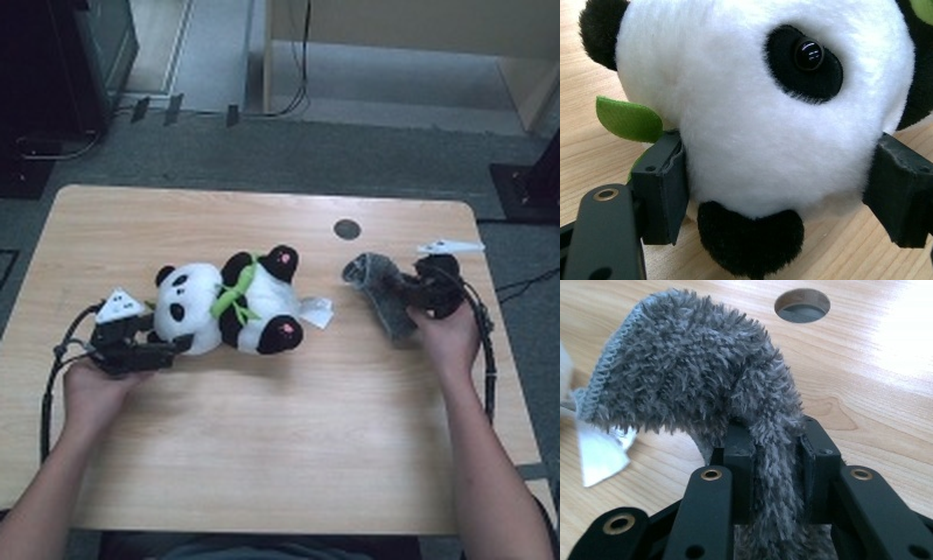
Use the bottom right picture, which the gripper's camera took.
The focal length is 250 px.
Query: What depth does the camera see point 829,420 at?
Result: It's about 6.5 in away.
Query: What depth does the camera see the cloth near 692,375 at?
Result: It's about 3.6 in away.
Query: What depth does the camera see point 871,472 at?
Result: It's about 2.8 in away.
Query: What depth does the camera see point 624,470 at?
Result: It's about 6.6 in away.
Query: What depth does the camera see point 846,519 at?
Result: It's about 2.6 in away.
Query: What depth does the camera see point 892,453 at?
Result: It's about 5.9 in away.
